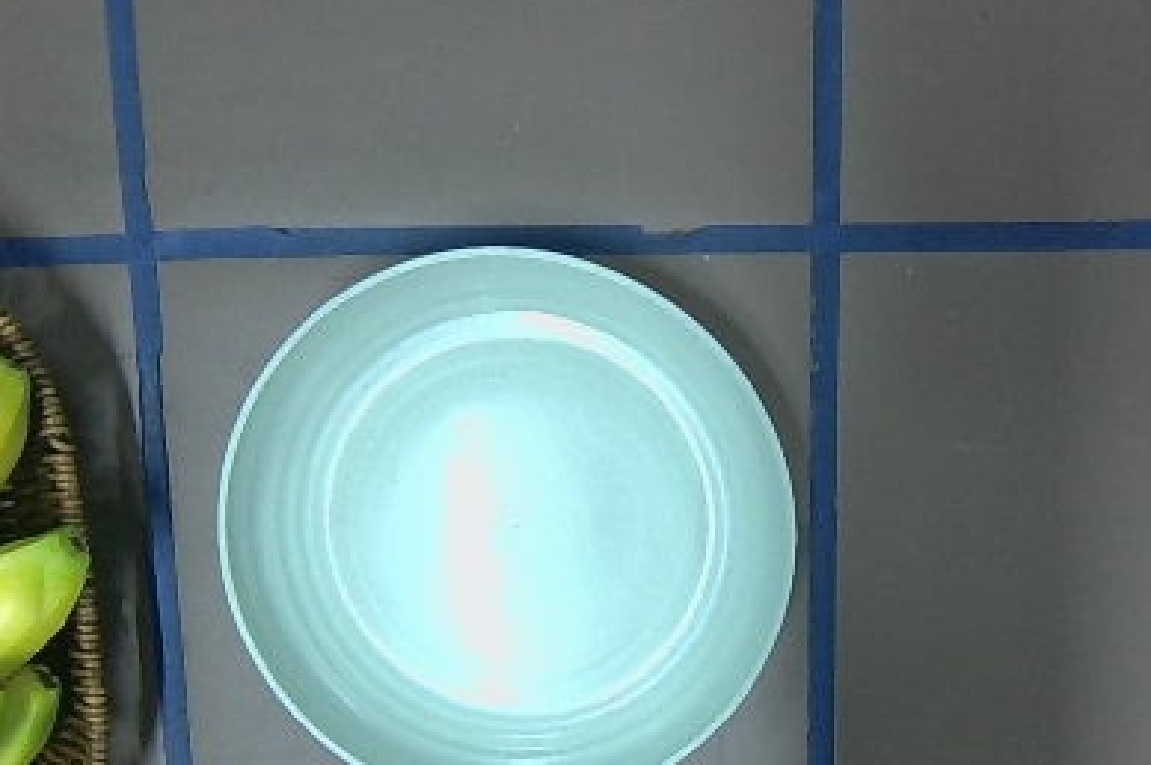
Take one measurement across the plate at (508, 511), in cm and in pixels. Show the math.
Real span: about 19.8 cm
Edges: (218, 530), (793, 530)
Apparent span = 793 - 218 = 575 px
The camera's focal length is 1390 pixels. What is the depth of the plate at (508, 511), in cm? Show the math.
Depth = focal length * real span / apparent span = 1390 * 19.8 / 575 = 47.9 cm
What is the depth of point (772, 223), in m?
0.482
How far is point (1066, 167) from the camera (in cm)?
47.9
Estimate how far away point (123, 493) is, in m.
0.500
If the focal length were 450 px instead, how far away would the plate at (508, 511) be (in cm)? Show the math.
Depth = focal length * real span / apparent span = 450 * 19.8 / 575 = 15.5 cm
